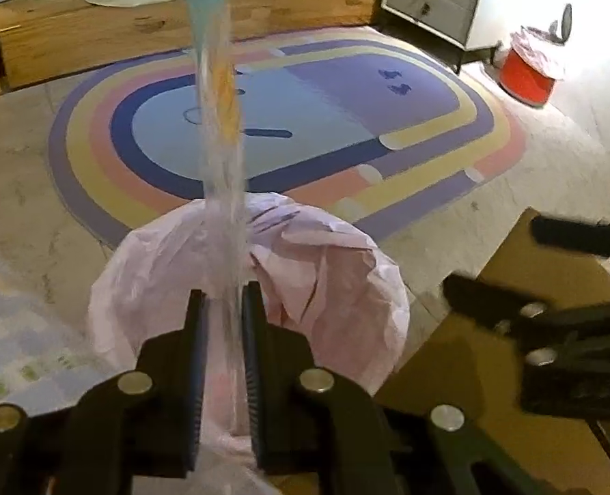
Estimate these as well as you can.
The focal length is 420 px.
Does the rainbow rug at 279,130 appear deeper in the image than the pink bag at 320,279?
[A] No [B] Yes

[B]

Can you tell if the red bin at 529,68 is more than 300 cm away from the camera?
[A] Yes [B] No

[B]

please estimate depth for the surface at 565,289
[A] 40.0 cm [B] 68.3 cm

[A]

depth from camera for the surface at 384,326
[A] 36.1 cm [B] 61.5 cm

[A]

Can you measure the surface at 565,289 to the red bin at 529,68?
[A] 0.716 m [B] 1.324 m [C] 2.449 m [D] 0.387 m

[B]

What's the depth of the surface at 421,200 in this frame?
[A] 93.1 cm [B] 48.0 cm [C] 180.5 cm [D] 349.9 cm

[A]

